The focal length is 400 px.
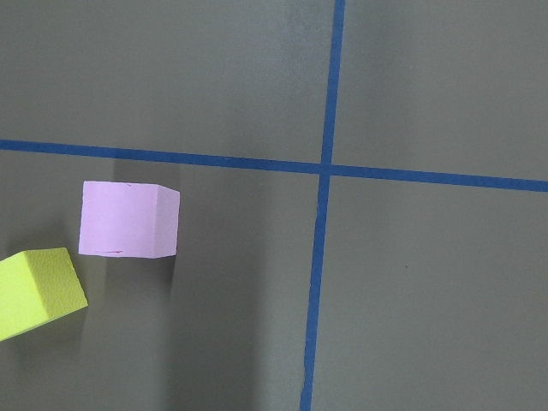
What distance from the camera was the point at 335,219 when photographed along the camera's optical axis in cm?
37.1

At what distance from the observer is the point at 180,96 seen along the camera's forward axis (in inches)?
15.15

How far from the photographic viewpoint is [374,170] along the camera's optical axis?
1.219ft

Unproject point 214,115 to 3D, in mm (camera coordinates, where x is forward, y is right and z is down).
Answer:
(382, -58, -86)

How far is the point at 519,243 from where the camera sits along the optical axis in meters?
0.361

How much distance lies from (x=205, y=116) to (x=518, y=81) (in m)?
0.297

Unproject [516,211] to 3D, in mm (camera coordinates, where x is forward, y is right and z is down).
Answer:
(363, 223, 6)

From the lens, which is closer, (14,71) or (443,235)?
(443,235)

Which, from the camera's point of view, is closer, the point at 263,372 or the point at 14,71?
the point at 263,372

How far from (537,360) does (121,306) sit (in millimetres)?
388

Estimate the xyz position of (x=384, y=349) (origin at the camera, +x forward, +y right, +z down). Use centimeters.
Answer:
(36.3, 10.1, 13.4)

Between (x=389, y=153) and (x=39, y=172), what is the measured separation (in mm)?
340

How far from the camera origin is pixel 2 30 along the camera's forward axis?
1.306 ft

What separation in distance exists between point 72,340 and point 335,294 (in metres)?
0.255

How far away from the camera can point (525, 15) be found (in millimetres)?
371

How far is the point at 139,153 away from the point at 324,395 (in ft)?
0.943

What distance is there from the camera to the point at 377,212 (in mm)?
370

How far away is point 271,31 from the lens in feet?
1.258

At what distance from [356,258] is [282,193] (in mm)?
92

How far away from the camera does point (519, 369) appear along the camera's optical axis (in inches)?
14.01
